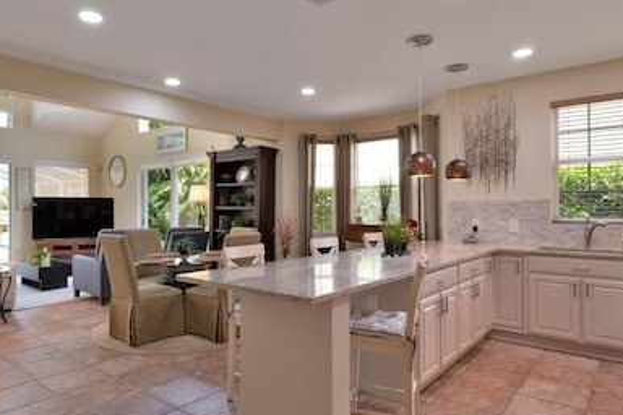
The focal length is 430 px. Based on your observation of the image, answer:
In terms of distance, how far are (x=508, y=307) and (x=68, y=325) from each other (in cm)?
458

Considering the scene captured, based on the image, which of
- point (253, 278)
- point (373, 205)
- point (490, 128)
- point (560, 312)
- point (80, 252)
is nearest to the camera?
point (253, 278)

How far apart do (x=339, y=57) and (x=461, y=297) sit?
239 cm

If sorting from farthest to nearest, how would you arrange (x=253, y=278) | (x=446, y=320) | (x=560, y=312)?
(x=560, y=312) > (x=446, y=320) > (x=253, y=278)

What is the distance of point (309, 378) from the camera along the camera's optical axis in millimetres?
2087

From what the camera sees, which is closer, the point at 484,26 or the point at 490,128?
the point at 484,26

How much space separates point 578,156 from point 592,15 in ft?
5.18

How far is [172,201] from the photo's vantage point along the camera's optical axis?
898 cm

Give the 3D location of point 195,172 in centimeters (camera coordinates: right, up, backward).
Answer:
(-234, 69, -853)

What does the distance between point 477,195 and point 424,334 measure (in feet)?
8.03

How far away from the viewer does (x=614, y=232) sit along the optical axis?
4125mm

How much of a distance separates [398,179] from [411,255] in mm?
2781

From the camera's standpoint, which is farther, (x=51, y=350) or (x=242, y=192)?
(x=242, y=192)

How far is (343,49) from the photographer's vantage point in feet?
12.6

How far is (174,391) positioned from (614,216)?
13.8 feet

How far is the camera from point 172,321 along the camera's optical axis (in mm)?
4262

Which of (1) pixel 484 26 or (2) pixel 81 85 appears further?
(2) pixel 81 85

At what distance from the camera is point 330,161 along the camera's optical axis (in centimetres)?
681

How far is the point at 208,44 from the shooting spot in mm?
3696

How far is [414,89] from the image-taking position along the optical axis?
201 inches

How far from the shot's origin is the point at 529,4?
3.02 meters

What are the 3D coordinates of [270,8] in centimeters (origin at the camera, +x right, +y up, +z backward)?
(-30, 140, -304)

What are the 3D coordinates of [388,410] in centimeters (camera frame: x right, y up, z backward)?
(49, -130, -275)
